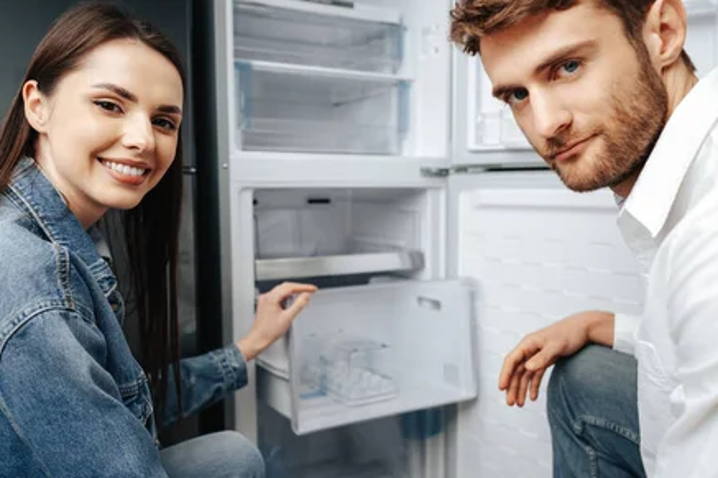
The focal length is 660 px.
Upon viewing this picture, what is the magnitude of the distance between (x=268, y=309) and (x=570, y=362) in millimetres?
622

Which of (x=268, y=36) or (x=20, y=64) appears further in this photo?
(x=268, y=36)

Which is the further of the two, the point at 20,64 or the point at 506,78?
the point at 20,64

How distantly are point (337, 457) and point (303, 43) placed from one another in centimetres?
118

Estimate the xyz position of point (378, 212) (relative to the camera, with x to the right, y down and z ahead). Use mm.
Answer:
(57, -76, 1918)

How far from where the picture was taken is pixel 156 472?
2.47 ft

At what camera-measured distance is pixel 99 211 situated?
970 millimetres

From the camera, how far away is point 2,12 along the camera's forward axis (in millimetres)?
1150

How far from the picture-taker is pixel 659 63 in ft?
2.64

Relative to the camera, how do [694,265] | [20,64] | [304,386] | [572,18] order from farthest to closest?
[304,386] → [20,64] → [572,18] → [694,265]

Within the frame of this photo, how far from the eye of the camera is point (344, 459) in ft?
6.27

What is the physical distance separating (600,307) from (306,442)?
2.99 ft

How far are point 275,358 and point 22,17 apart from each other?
823 millimetres

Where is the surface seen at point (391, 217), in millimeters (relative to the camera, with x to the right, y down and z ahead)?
(92, -60, 1870)

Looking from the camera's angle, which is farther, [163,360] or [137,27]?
[163,360]

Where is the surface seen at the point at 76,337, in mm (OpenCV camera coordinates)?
(-310, 108, 726)

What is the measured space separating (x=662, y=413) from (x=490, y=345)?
804mm

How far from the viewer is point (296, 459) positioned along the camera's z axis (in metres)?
1.83

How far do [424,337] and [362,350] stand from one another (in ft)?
0.56

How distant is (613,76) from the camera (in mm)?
784

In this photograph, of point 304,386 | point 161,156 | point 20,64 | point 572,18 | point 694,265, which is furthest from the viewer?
point 304,386

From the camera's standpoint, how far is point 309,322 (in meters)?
1.75

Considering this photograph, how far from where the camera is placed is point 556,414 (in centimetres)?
114
